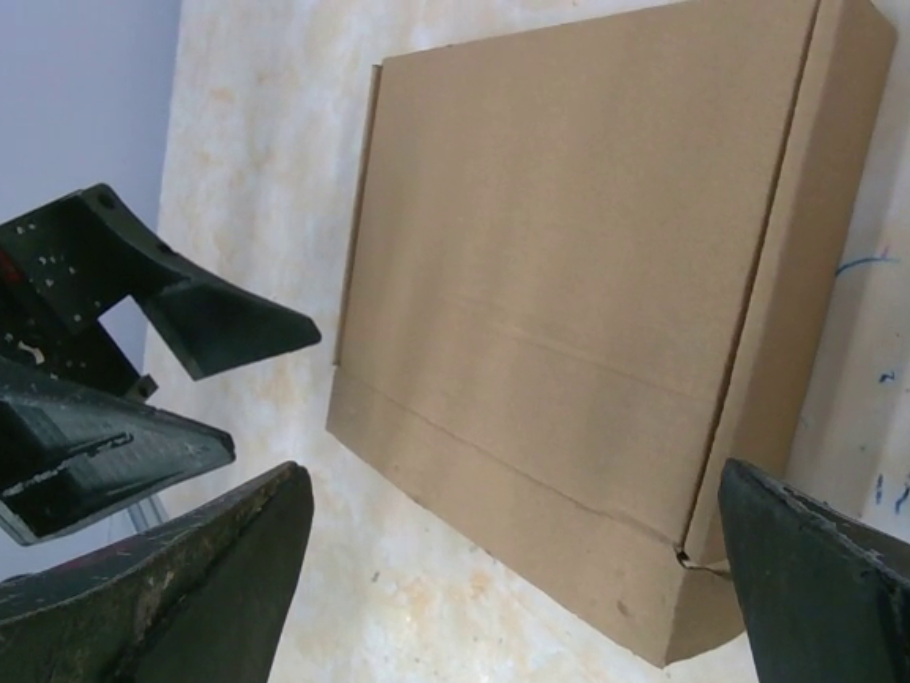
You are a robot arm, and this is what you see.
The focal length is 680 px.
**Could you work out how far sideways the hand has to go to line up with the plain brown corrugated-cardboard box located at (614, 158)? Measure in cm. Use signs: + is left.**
-2.6

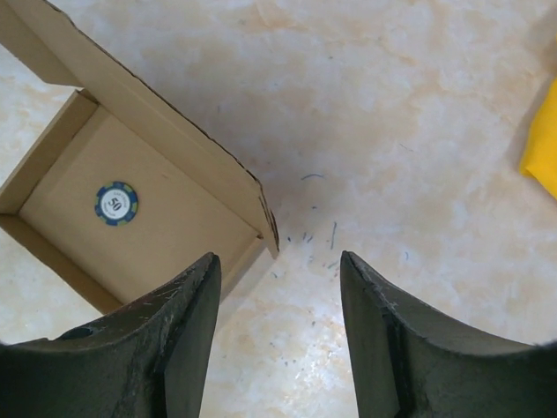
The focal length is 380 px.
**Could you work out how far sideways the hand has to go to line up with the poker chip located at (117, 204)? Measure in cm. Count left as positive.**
+15.2

